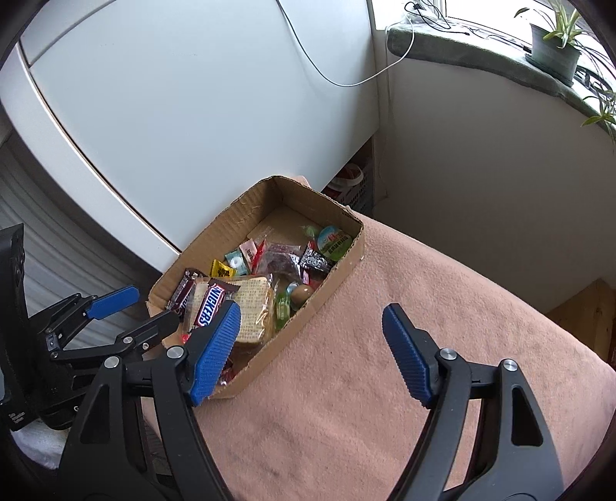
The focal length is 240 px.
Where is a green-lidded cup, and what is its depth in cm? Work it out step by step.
Location: (335, 239)
Endpoints: (322, 255), (341, 229)
Apparent span = √((341 − 322)² + (255 − 229)²) = 32 px
Actual span ≈ 4.6 cm
Depth = focal length × actual span / apparent span = 240 × 4.6 / 32 = 34.5 cm
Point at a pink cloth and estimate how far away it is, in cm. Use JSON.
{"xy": [385, 385], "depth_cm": 23.6}
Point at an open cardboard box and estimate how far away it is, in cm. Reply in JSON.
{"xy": [339, 270], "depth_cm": 28.5}
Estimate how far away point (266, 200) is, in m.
0.377
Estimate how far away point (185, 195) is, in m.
0.305
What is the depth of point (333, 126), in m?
0.500
